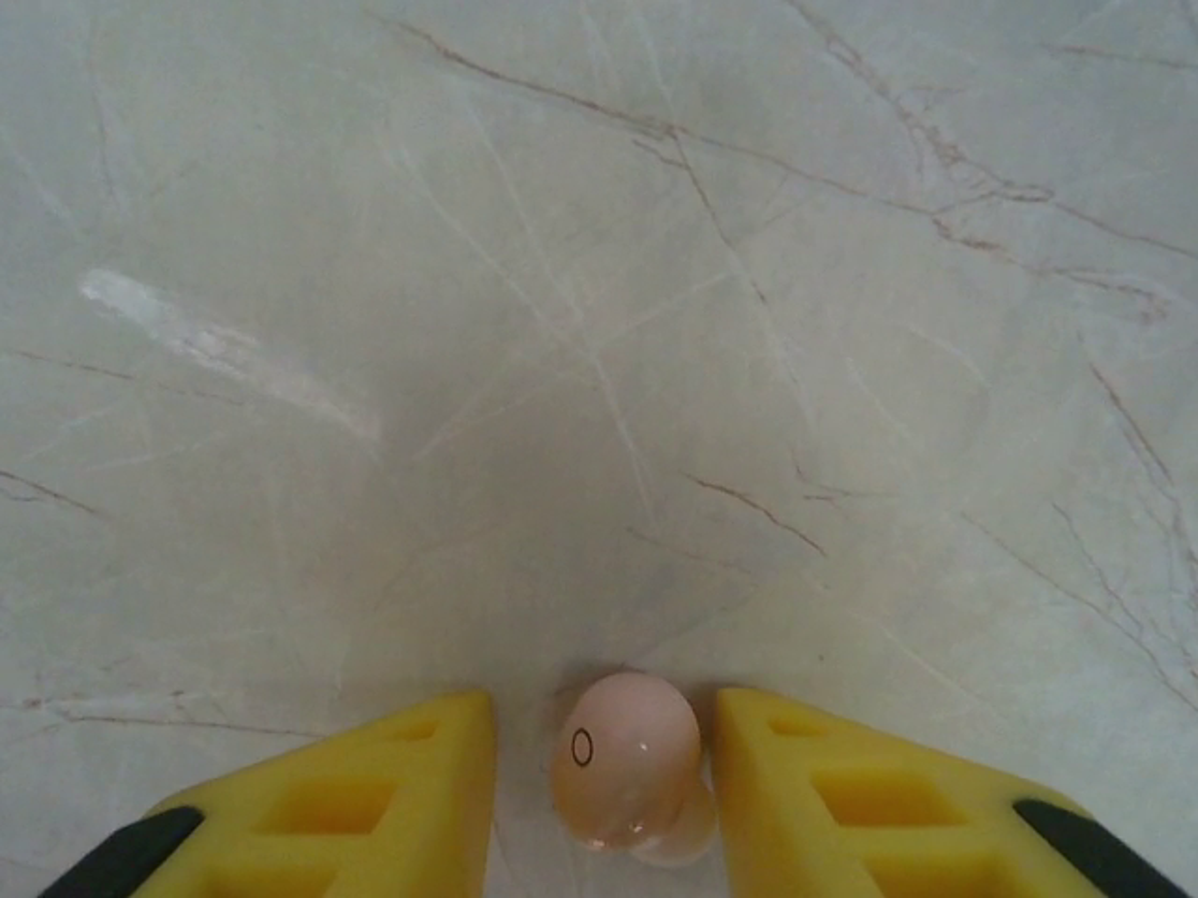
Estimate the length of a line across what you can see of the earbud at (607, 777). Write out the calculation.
True size: about 1.7 cm
Endpoints: (550, 788), (701, 759)
Size in pixels = sqrt((701 - 550)^2 + (788 - 759)^2) = 154 px
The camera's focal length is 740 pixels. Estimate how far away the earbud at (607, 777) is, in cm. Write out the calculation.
Distance = focal length * true size / size in pixels = 740 * 1.7 / 154 = 8.2 cm
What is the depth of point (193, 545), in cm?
8.4
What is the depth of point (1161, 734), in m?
0.09
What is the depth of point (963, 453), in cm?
7.9
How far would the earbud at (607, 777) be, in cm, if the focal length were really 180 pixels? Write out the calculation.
Distance = focal length * true size / size in pixels = 180 * 1.7 / 154 = 2.0 cm
